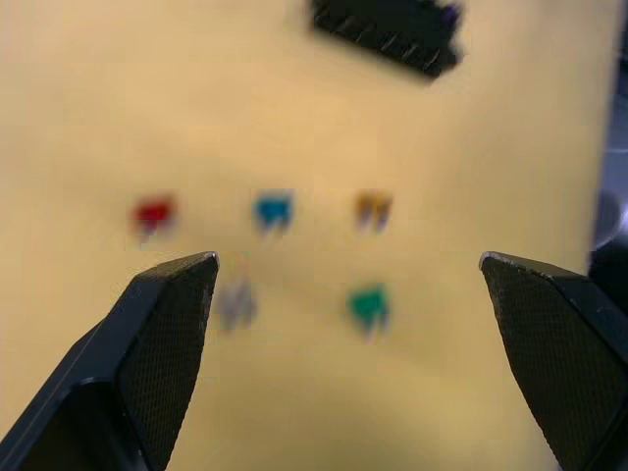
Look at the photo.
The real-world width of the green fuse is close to 17 mm.
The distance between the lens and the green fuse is 183 mm.
